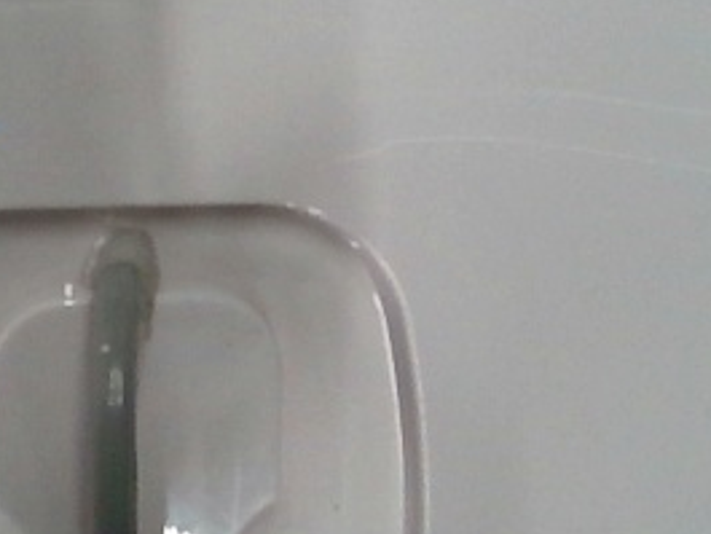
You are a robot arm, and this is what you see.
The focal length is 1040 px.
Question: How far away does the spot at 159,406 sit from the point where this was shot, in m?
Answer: 0.175

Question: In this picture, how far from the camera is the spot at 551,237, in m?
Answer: 0.197

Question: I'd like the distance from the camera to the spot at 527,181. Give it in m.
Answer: 0.194

